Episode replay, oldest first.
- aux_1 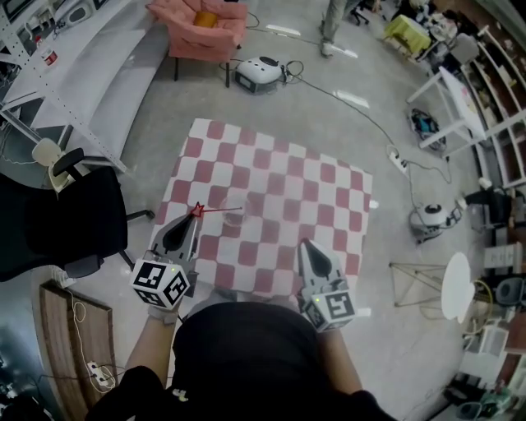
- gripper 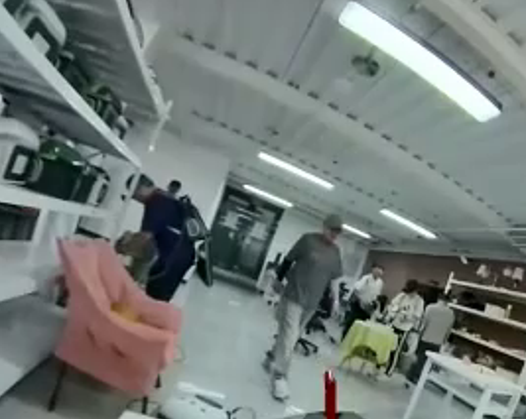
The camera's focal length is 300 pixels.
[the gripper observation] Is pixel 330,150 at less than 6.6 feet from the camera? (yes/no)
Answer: no
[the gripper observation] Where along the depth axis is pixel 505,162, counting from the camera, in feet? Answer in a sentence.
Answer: Relative to the camera, pixel 505,162 sits at a depth of 8.2 feet.
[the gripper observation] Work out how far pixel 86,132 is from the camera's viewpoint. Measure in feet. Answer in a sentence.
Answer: Pixel 86,132 lies at roughly 5.6 feet from the camera.
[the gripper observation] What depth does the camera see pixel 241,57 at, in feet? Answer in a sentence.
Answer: The distance between the lens and pixel 241,57 is 10.5 feet.
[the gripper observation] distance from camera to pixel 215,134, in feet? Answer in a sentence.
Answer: From where the picture was taken, pixel 215,134 is about 17.4 feet away.
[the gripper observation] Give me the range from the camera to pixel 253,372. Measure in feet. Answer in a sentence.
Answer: The distance between the camera and pixel 253,372 comes out to 8.6 feet.
